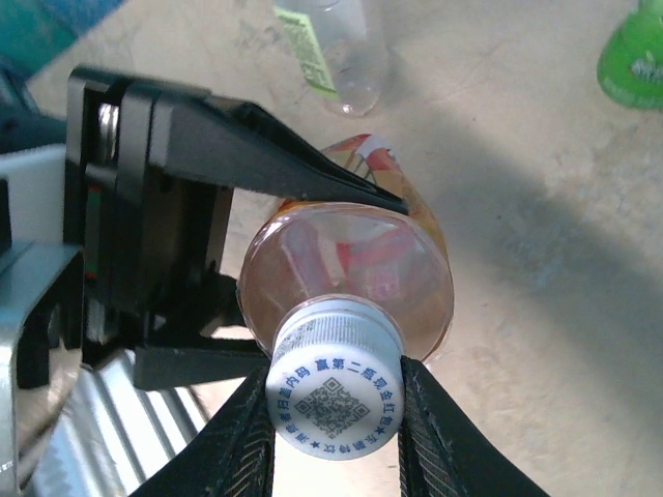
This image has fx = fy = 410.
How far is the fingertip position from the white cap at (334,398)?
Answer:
It measures 1.3 centimetres.
